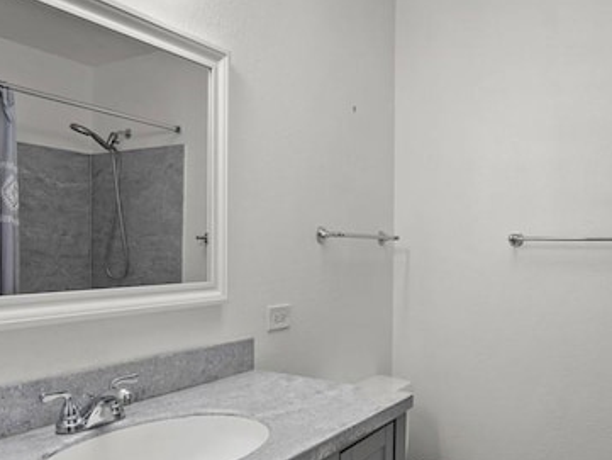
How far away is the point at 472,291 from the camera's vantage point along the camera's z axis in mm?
2430

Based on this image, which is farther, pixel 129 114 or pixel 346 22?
pixel 346 22

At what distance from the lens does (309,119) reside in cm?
209

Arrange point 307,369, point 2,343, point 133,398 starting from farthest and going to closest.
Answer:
point 307,369 > point 133,398 > point 2,343

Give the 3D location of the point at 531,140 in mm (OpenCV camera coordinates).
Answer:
(968, -384, 2313)

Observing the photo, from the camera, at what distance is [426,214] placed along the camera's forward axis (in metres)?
2.57

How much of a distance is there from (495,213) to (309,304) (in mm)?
951

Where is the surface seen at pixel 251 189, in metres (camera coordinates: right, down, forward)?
(-0.17, -0.13, 1.83)

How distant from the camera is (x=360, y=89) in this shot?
7.88 ft

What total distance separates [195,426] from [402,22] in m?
2.14

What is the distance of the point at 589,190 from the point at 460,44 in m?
0.88

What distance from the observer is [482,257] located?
2.41m

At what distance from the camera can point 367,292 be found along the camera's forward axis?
2.43 metres

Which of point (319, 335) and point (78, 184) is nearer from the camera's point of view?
point (78, 184)

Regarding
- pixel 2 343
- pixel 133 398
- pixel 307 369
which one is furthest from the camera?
pixel 307 369

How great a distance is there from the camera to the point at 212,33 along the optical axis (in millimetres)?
1691

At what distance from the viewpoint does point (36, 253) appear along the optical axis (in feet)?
4.08

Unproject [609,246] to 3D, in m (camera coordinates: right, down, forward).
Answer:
(1.21, 0.07, 2.12)

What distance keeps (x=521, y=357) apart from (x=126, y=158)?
1.78 metres

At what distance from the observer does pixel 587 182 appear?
219cm

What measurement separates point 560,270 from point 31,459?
198cm

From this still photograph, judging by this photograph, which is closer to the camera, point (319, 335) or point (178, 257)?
point (178, 257)

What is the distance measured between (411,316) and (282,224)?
968 mm
